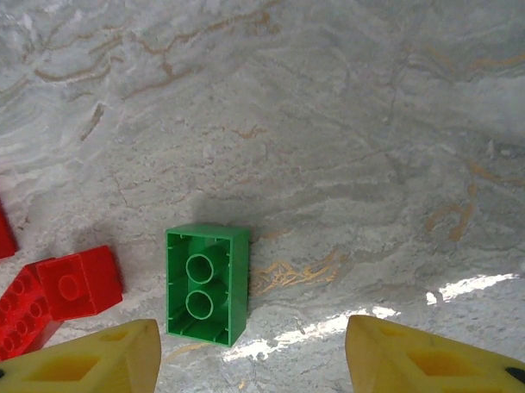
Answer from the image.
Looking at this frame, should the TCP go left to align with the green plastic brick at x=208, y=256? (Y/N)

Y

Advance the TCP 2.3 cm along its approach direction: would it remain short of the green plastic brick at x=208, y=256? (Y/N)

Y

